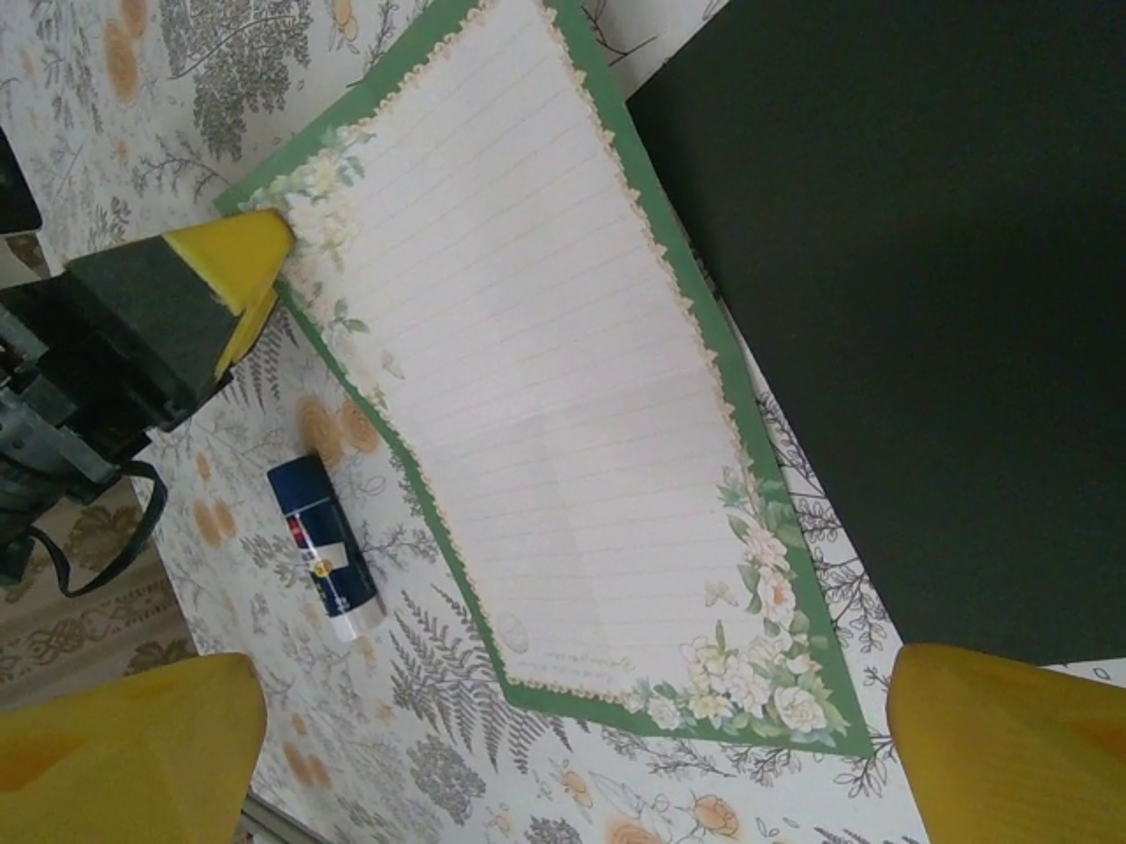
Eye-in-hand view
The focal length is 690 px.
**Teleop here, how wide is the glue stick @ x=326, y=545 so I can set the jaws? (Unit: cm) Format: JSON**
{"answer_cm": 2.6}

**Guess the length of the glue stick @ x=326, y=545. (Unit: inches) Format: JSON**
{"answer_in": 3.7}

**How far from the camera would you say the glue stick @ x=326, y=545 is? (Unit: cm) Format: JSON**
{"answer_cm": 34.9}

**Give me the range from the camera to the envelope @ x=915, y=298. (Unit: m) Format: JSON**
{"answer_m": 0.156}

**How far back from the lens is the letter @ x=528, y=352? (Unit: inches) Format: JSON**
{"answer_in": 9.5}

